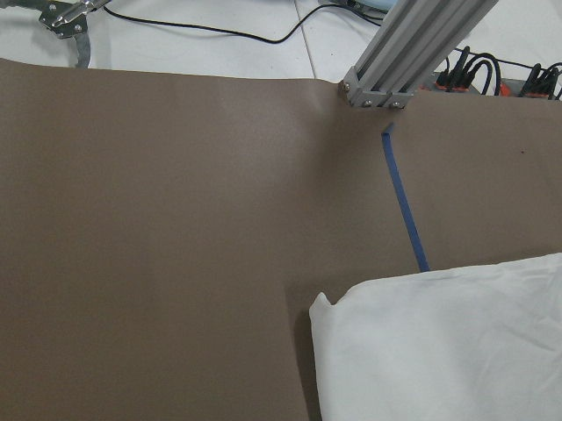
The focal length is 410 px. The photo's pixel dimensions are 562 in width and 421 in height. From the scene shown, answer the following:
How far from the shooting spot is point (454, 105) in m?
0.458

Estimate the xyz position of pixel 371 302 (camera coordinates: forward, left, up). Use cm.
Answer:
(32.0, -7.1, -7.0)

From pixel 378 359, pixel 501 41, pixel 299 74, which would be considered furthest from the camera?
pixel 501 41

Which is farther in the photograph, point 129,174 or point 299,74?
point 299,74

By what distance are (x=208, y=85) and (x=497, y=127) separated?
1.082 feet

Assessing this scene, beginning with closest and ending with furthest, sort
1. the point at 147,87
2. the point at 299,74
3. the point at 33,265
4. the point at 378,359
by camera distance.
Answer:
the point at 33,265
the point at 378,359
the point at 147,87
the point at 299,74

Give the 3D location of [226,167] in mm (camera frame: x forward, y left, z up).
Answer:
(336, 45, 37)

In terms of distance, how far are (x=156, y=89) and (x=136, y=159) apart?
0.070 m

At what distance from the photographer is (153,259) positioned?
0.288 metres

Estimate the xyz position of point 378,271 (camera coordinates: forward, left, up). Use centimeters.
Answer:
(34.6, -8.3, -5.0)

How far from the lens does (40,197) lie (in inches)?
11.07

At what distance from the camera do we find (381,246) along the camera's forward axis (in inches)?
14.01

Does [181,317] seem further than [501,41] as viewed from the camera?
No

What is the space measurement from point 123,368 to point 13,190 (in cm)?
14.2

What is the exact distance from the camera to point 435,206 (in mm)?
392

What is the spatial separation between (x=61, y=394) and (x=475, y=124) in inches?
18.09

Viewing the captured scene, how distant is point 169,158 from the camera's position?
1.062 ft

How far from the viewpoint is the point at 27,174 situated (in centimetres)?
28.4

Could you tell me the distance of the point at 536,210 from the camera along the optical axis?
435mm

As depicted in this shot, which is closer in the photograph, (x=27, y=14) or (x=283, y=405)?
(x=283, y=405)

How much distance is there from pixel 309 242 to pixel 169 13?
37.6cm

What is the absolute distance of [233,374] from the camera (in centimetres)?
27.5

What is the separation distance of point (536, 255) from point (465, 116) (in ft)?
0.548
